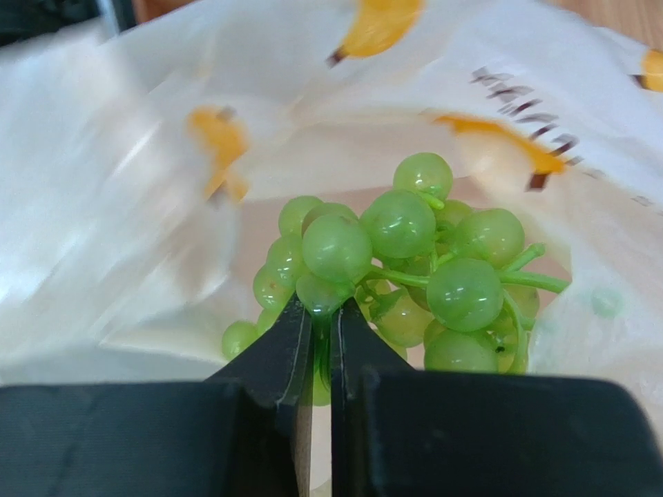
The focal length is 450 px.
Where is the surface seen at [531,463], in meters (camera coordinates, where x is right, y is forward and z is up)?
(0.014, 0.030, -0.015)

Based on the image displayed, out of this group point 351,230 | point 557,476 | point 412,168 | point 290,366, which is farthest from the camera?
point 412,168

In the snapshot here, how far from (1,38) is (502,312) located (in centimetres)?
30.8

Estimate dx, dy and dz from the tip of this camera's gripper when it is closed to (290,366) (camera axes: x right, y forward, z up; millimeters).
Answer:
(-3, -66, -5)

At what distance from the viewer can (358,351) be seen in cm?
9.1

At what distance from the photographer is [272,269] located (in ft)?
0.47

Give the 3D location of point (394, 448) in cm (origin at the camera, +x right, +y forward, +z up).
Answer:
(0.4, 3.1, -1.4)

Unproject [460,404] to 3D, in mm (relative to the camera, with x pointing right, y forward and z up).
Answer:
(9, 33, -11)

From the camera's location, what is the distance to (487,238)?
0.13 metres

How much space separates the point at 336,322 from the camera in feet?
0.36

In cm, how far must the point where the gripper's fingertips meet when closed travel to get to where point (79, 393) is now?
11.7

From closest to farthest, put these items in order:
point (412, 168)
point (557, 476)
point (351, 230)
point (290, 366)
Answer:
point (557, 476) → point (290, 366) → point (351, 230) → point (412, 168)

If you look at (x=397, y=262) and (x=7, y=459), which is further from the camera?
(x=397, y=262)

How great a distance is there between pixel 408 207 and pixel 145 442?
0.10 metres

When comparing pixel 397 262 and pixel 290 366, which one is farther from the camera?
pixel 397 262

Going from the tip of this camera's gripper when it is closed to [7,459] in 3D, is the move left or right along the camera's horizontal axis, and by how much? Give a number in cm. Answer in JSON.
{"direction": "left", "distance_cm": 1.8}

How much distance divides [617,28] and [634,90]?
211 millimetres

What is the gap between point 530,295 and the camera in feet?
0.44

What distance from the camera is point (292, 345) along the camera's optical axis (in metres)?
0.10

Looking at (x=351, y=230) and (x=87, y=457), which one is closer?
(x=87, y=457)

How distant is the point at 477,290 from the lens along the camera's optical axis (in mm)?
116

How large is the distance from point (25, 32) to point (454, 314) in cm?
29.7

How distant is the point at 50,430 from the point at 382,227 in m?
0.10

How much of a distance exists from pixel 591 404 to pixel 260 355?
0.07 m

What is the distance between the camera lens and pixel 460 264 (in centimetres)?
12.1

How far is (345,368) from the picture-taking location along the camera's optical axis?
0.268ft
